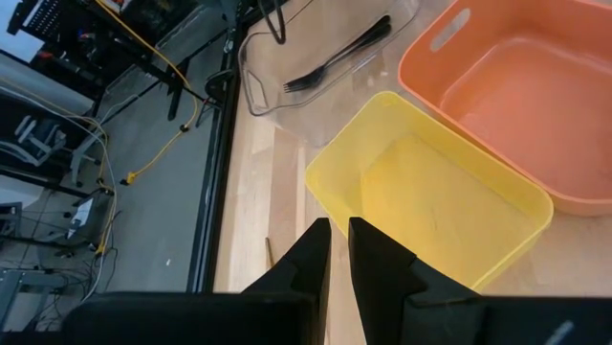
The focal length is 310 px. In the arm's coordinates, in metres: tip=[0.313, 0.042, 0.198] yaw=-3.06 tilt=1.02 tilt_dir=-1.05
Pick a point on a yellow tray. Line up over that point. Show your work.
Yellow tray: pixel (398, 173)
Spot straight below the gripper: (464, 302)
Offset right in the image ≈ -0.034 m
Offset up in the image ≈ 0.134 m
Image right, in the arm's axes = (cos(yaw), sin(yaw)) = (cos(-3.06), sin(-3.06)) = (-0.997, -0.082)
Image up, in the arm's axes = (-sin(yaw), cos(yaw)) = (0.082, -0.997)
Move = offset right * image right + offset up * image up = -0.034 * (-0.997, -0.082) + 0.134 * (0.082, -0.997) = (0.045, -0.131) m
New position = tip + move = (0.313, 0.042) + (0.045, -0.131) = (0.358, -0.089) m
Length of the move = sqrt(0.045^2 + (-0.131)^2) = 0.139 m
Lined up already (within 0.02 m)? 0.139 >= 0.02, so no
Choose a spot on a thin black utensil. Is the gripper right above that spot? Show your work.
Thin black utensil: pixel (377, 33)
Spot straight below the gripper: (464, 302)
Offset right in the image ≈ -0.024 m
Offset up in the image ≈ 0.354 m
Image right, in the arm's axes = (cos(yaw), sin(yaw)) = (cos(-3.06), sin(-3.06)) = (-0.997, -0.082)
Image up, in the arm's axes = (-sin(yaw), cos(yaw)) = (0.082, -0.997)
Move = offset right * image right + offset up * image up = -0.024 * (-0.997, -0.082) + 0.354 * (0.082, -0.997) = (0.053, -0.351) m
New position = tip + move = (0.313, 0.042) + (0.053, -0.351) = (0.366, -0.309) m
Length of the move = sqrt(0.053^2 + (-0.351)^2) = 0.355 m
Lined up (within 0.02 m)? 0.355 >= 0.02, so no
